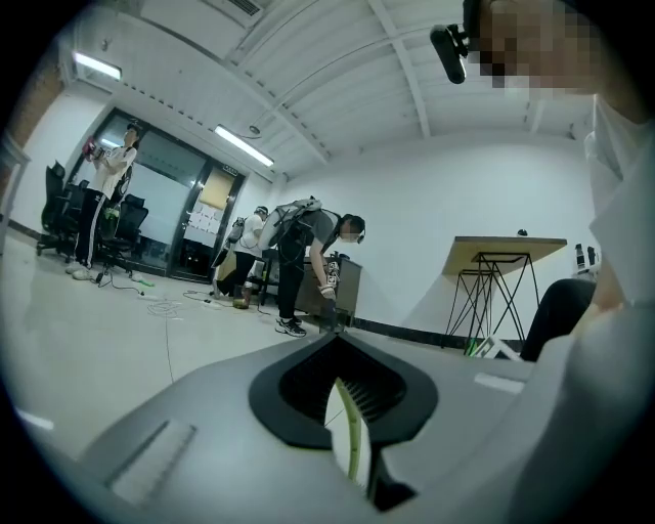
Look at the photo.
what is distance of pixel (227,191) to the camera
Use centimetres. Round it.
294 cm from the camera.
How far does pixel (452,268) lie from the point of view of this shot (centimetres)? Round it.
Estimated at 105 cm.
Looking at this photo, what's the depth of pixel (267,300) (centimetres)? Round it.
Pixel (267,300) sits about 253 cm away.
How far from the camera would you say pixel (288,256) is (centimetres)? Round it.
I'd say 127 cm.
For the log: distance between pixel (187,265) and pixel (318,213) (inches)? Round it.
My estimate is 116 in.
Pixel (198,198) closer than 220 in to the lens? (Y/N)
Y
